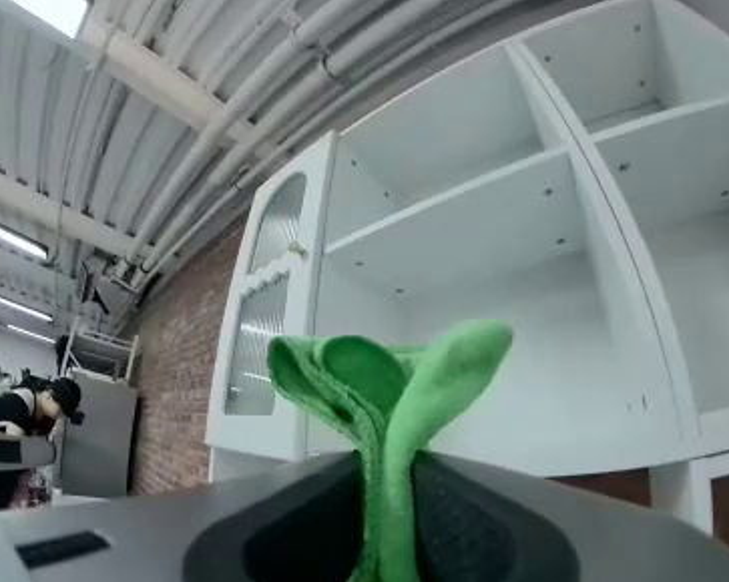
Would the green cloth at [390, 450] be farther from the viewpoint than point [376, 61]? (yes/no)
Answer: no
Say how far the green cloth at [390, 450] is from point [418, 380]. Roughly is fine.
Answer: Around 3 cm.
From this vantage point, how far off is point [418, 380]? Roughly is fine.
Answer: Approximately 10 cm.
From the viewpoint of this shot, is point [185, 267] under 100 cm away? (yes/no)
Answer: no
